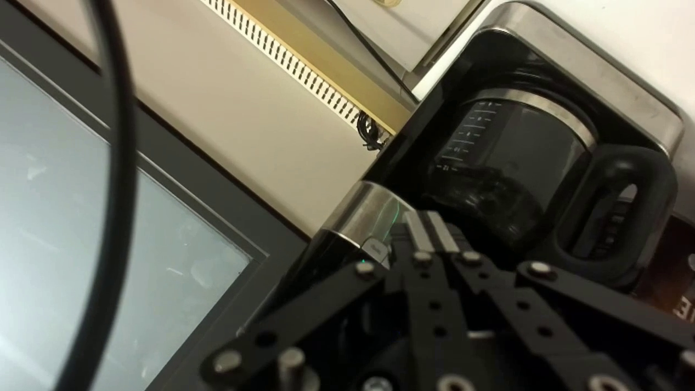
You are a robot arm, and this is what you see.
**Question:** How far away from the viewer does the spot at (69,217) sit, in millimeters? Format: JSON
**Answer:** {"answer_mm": 604}

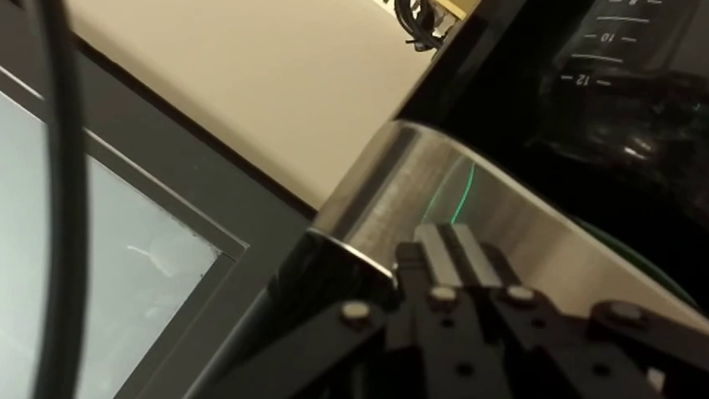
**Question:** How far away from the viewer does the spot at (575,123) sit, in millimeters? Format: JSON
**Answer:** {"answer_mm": 230}

